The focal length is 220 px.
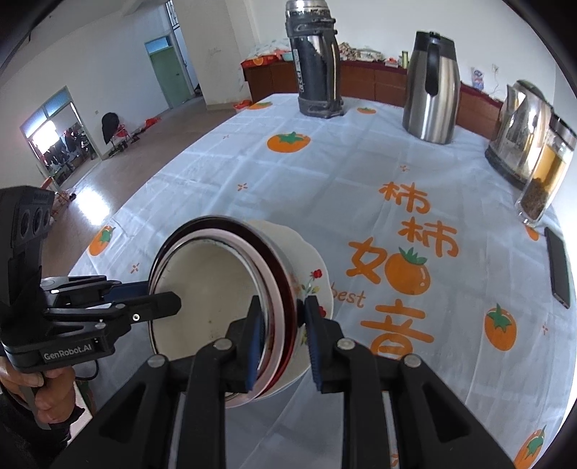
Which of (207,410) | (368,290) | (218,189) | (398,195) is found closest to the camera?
(207,410)

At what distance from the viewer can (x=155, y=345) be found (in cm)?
13.4

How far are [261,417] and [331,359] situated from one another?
0.142 metres

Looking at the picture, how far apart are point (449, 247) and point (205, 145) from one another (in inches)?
21.37

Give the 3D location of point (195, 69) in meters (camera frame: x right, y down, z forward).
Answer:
(-1.511, -3.114, 2.710)

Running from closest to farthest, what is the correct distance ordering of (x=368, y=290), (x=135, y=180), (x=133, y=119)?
1. (x=368, y=290)
2. (x=135, y=180)
3. (x=133, y=119)

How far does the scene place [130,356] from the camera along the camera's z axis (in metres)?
0.202

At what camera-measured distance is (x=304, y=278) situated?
192 mm

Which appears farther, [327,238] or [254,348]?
[327,238]

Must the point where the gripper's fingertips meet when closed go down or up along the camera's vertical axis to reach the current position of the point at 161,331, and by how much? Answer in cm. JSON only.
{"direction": "down", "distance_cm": 2.7}

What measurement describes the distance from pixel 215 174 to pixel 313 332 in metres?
0.369

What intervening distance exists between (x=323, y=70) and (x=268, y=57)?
223.1 cm

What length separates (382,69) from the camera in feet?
4.328

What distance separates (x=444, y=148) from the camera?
1.131 feet

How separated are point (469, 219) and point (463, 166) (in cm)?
16.4

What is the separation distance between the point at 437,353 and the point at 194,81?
666.4 centimetres

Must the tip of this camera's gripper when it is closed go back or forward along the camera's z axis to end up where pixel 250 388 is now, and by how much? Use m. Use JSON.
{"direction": "back", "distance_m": 0.063}

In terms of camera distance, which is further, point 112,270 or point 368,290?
point 112,270

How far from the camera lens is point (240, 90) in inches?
98.29

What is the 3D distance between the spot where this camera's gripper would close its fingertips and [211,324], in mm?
57

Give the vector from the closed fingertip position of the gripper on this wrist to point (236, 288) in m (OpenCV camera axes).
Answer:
(-0.032, -0.009, 0.017)

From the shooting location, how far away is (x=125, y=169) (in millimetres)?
2653

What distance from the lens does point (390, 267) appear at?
21.7cm

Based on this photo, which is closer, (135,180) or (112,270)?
(112,270)

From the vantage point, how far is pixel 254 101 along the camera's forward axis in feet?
7.839

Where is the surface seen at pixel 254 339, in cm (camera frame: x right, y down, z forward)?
(-1.1, 3.8, 8.4)

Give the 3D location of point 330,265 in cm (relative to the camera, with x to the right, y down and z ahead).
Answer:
(5.3, 2.0, 23.6)
